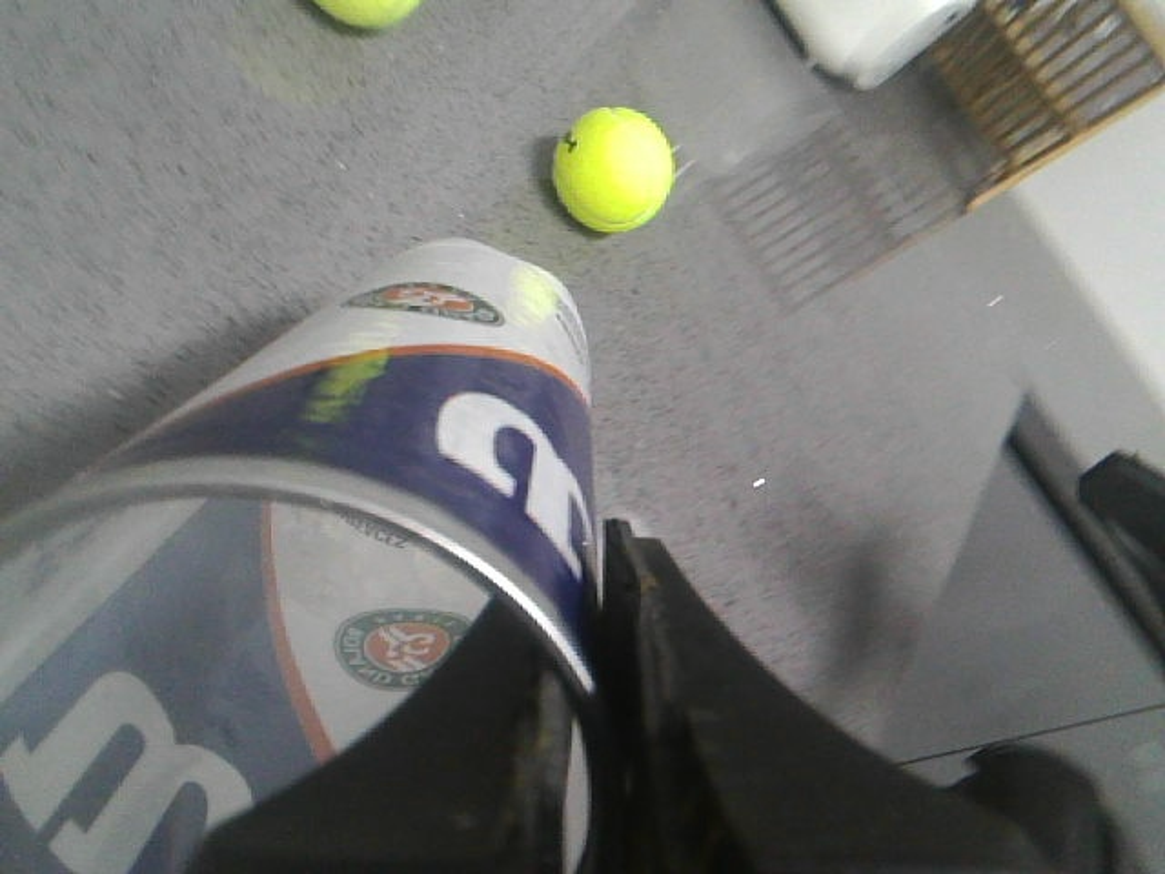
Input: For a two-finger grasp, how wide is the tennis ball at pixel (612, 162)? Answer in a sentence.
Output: My estimate is 2.4 inches.
